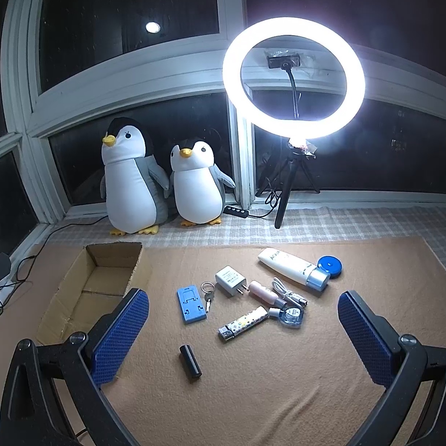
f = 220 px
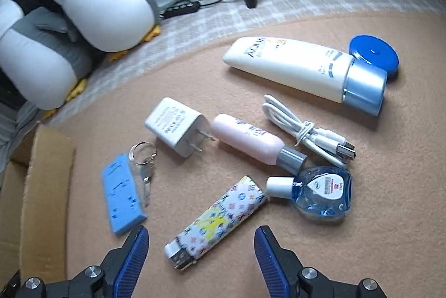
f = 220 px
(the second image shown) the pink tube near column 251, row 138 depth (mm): 144
